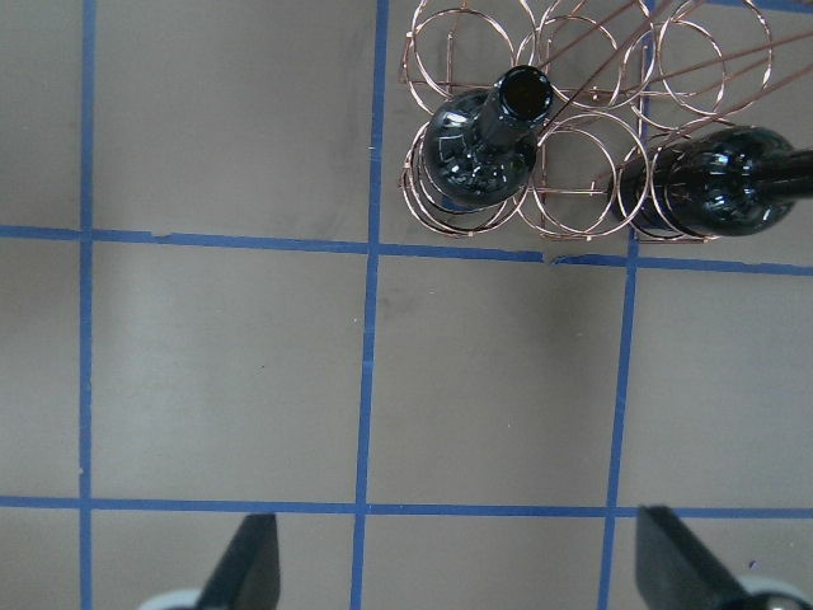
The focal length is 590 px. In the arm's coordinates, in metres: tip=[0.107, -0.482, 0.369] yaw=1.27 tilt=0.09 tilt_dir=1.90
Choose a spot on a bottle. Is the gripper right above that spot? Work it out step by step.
Bottle: at (480, 139)
Spot straight below the gripper: (394, 353)
Offset right in the image: about 0.041 m
Offset up in the image: about 0.144 m
Image right, in the arm's axes = (cos(yaw), sin(yaw)) = (cos(1.27), sin(1.27)) = (0.296, 0.955)
Image up, in the arm's axes = (-sin(yaw), cos(yaw)) = (-0.955, 0.296)
Move = offset right * image right + offset up * image up = 0.041 * (0.296, 0.955) + 0.144 * (-0.955, 0.296) = (-0.125, 0.082) m
Target = tip + move = (0.107, -0.482) + (-0.125, 0.082) = (-0.018, -0.400) m
Length of the move = sqrt((-0.125)^2 + 0.082^2) = 0.149 m
Lined up (within 0.02 m)? 0.149 >= 0.02, so no
